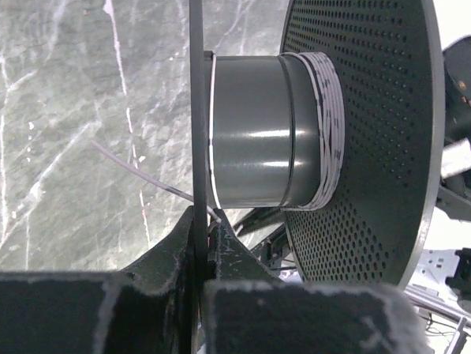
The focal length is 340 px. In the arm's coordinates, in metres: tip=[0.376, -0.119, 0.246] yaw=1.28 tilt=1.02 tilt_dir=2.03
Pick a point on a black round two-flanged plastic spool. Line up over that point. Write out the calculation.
Black round two-flanged plastic spool: pixel (366, 23)
Where the gripper would land: (12, 145)
Offset right in the picture ≈ 0.046 m
Offset up in the picture ≈ 0.080 m
Picture right, in the arm's axes = (cos(yaw), sin(yaw)) = (cos(1.28), sin(1.28)) = (0.287, 0.958)
Picture up, in the arm's axes = (-sin(yaw), cos(yaw)) = (-0.958, 0.287)
Move = offset right × picture right + offset up × picture up = 0.046 × (0.287, 0.958) + 0.080 × (-0.958, 0.287) = (-0.063, 0.067) m
Goal = tip + move = (0.376, -0.119) + (-0.063, 0.067) = (0.313, -0.052) m
Distance to move = √((-0.063)² + 0.067²) = 0.092 m
Lined up before the move (within 0.02 m)? 0.092 ≥ 0.02, so no
